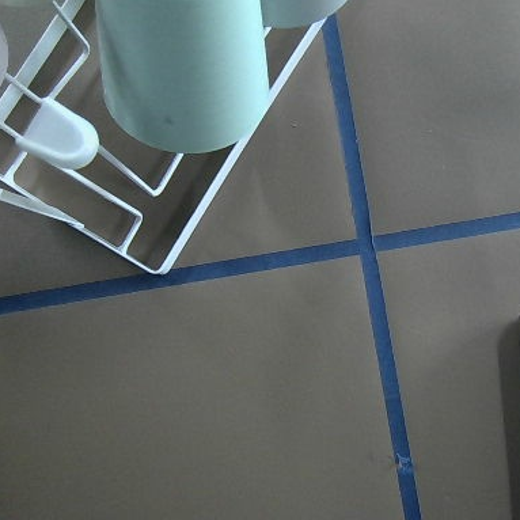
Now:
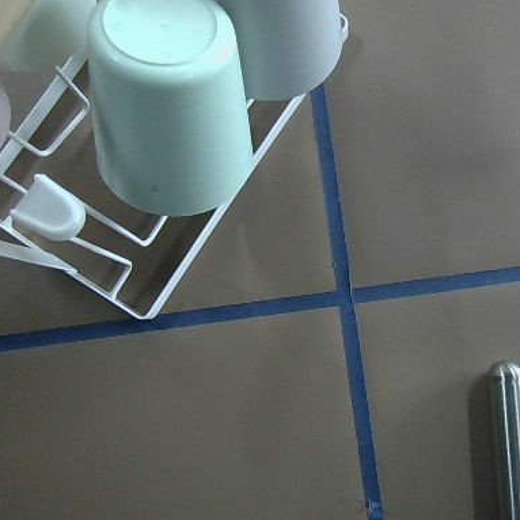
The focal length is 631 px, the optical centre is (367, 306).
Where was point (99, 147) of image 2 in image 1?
[107, 80]
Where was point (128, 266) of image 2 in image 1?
[138, 218]
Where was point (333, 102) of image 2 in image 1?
[347, 38]
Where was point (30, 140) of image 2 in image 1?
[30, 86]
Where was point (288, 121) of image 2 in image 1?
[301, 59]
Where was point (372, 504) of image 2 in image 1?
[402, 459]
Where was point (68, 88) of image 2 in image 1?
[68, 30]
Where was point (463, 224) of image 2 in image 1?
[488, 165]
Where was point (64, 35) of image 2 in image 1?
out of view
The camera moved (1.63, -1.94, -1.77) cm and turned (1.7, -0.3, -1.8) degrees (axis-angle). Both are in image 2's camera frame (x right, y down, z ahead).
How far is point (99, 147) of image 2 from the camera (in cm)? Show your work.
Match in image 1: (107, 80)
Lens distortion: small
Corrected for the turn = (107, 80) rotated by (-1.7, 0.3, 1.8) degrees = (120, 93)
Parallax in y = 93 - 147 = -54 px
Pixels from centre = 93 - 306 = -213 px
Depth = (focal length * move down - pixels from centre * move ahead) / parallax = (631 * (-1.94) - (-213) * (-1.77)) / (-54) = (-1224.14 - 377.01) / (-54) = -1601.15 / (-54) = 29.7 cm
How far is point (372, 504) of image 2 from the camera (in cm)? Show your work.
Match in image 1: (402, 459)
Lens distortion: small
Corrected for the turn = (402, 459) rotated by (-1.7, 0.3, 1.8) degrees = (400, 480)
Parallax in x = 400 - 372 = 28 px
Pixels from centre = 400 - 367 = 33 px
Depth = (focal length * move right - pixels from centre * move ahead) / parallax = (631 * 1.63 - 33 * (-1.77)) / 28 = (1028.53 - (-58.41)) / 28 = 1086.94 / 28 = 38.8 cm
